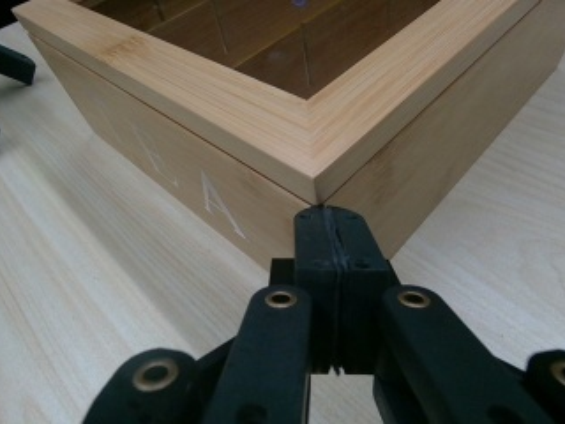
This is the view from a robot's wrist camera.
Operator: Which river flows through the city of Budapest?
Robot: The Danube
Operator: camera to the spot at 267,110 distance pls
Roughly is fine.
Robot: Approximately 10 centimeters.
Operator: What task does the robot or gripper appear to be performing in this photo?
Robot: The gripper appears to be positioned at the corner of a container, possibly to move or close it.
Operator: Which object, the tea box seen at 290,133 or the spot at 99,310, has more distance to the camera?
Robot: The spot at 99,310.
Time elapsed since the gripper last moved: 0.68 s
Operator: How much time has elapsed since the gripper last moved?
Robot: 0.68 s
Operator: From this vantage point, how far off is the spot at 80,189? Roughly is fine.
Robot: Approximately 25 centimeters.
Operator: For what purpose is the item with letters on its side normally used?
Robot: Storing tea
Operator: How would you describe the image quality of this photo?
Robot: The image is somewhat soft and low in resolution, though the main subjects remain discernible.
